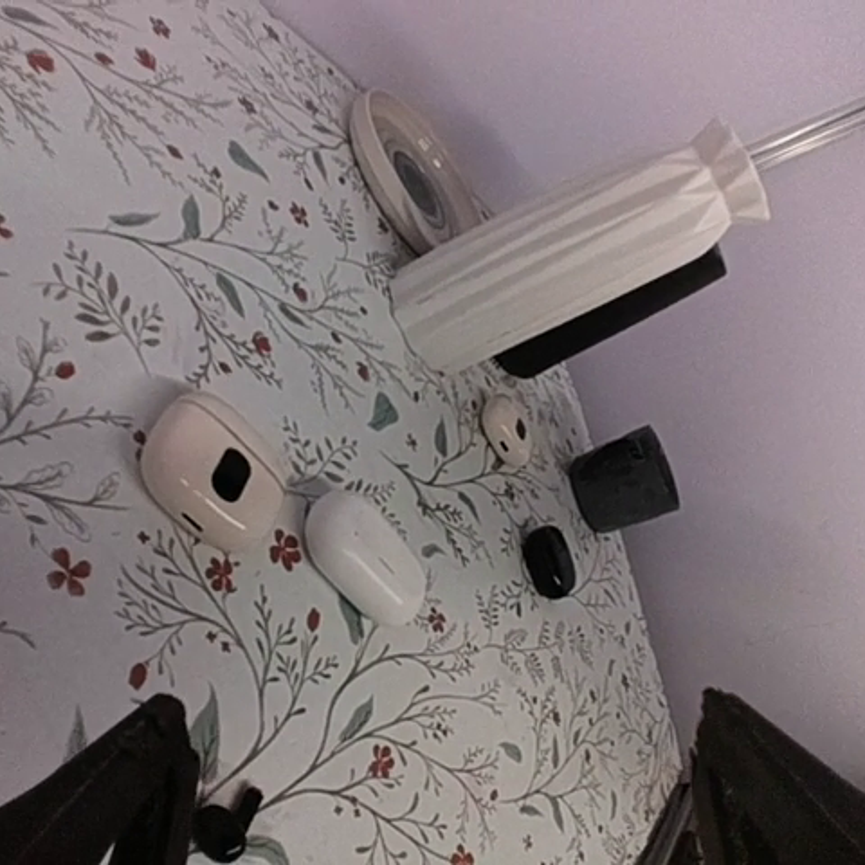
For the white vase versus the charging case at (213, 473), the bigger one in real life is the white vase.
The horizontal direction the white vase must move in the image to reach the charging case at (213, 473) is left.
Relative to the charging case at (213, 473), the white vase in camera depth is farther.
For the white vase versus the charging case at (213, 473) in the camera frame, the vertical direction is up.
